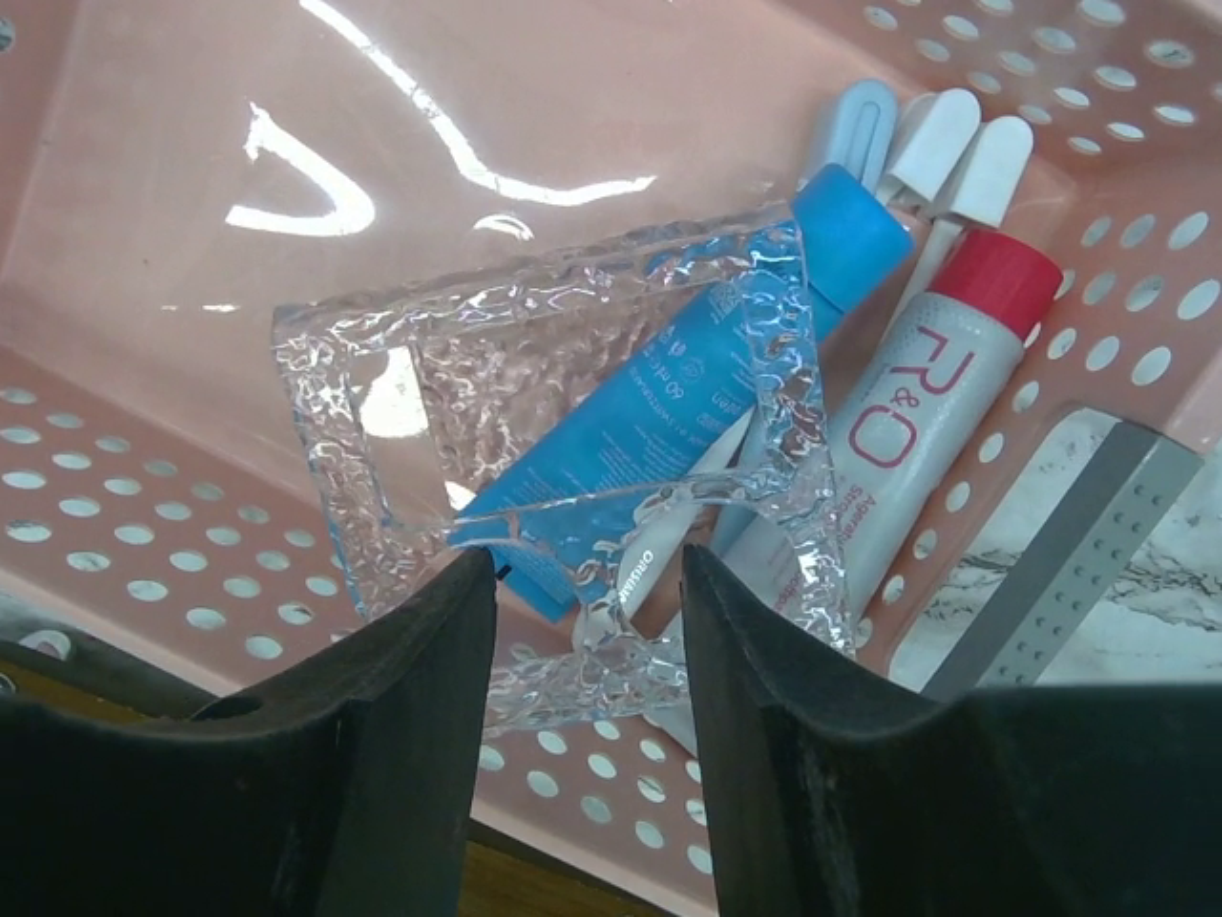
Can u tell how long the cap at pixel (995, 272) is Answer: It's about 2.8 cm long.
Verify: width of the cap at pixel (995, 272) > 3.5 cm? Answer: no
